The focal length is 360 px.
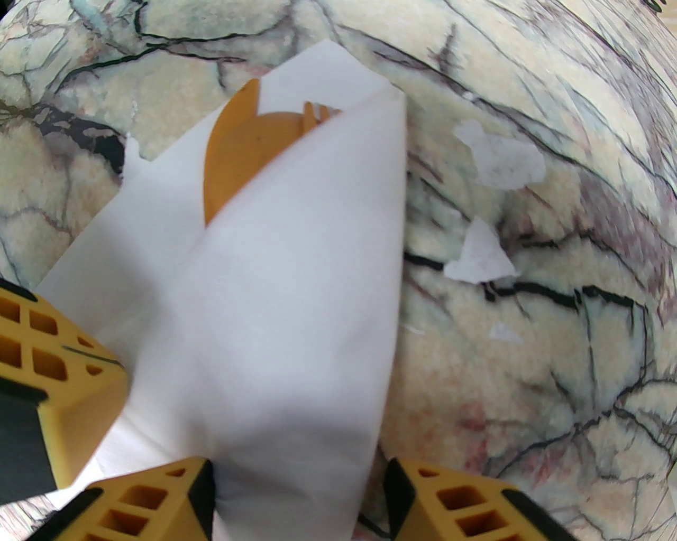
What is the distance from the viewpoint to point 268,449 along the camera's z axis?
0.08 metres

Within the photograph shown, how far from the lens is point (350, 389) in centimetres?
8.5

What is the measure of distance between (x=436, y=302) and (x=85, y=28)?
0.20 metres

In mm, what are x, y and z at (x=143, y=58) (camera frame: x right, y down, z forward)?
(-64, -85, 108)

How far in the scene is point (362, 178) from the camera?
0.09m

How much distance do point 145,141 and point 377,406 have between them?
109 mm

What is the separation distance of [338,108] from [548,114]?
0.08 m

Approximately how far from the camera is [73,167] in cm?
10.6

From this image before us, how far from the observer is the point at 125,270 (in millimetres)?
101

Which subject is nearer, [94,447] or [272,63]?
[94,447]

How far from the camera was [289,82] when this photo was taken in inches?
4.08

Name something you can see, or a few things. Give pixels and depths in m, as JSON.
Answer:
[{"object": "white patches", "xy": [508, 158], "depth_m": 0.099}]

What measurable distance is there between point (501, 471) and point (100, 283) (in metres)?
0.15

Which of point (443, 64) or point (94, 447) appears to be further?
point (443, 64)

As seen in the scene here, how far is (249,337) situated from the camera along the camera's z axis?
0.284ft

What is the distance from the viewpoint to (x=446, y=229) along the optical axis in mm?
98

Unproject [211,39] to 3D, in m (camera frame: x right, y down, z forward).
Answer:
(-0.035, -0.088, 0.107)
